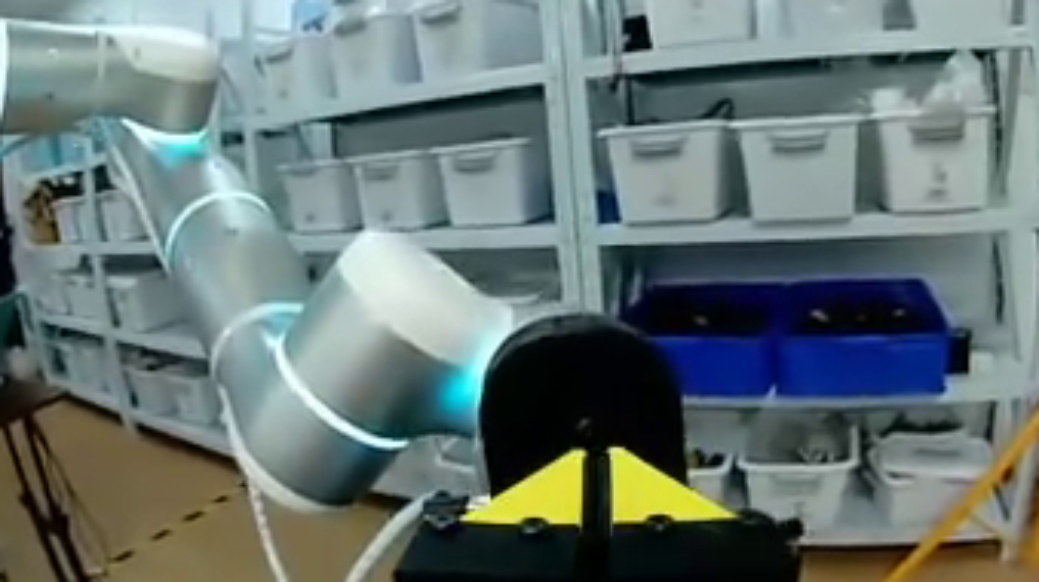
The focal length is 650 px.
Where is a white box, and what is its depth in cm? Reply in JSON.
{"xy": [804, 163], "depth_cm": 136.4}
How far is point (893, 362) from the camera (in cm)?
136.0
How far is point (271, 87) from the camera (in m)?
1.945
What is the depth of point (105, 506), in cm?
178.7
